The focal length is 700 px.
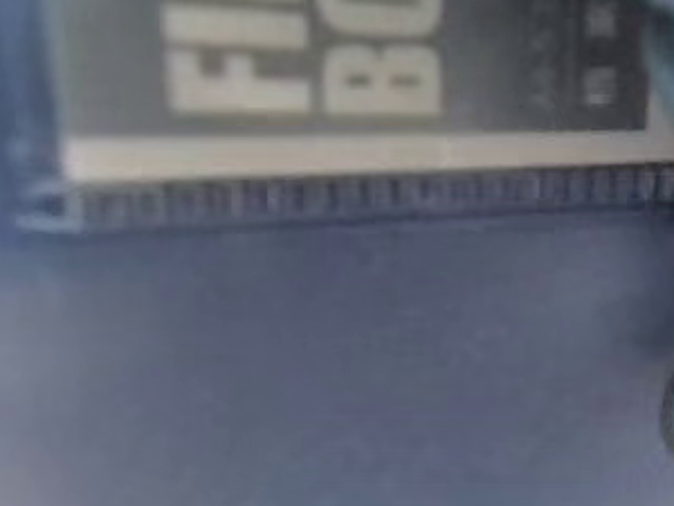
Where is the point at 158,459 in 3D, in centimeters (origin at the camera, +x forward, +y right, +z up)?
(14.4, -3.3, -3.9)

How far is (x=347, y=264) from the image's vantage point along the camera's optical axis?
0.403ft

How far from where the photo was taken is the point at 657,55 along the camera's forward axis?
80 mm

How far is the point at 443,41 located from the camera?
0.088 metres

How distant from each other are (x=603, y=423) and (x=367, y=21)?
0.394 ft

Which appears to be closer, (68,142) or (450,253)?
(68,142)

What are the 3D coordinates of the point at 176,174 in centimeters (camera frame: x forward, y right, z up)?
(10.3, -2.2, 1.1)

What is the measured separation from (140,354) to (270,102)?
5.4 centimetres

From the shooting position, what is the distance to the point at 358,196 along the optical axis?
0.117 meters

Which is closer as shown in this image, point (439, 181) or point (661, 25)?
point (661, 25)

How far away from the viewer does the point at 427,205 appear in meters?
0.122

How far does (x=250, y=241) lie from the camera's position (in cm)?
11.6

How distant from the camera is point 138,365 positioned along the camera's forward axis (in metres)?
0.130

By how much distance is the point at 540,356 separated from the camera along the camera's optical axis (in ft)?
0.479

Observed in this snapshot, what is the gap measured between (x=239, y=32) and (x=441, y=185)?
49 mm

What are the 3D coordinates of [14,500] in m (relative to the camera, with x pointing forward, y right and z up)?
(0.128, -0.052, -0.041)

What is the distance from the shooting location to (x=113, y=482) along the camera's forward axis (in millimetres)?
145

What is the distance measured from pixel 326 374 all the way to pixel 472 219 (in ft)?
0.137

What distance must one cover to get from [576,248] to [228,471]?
0.084 m
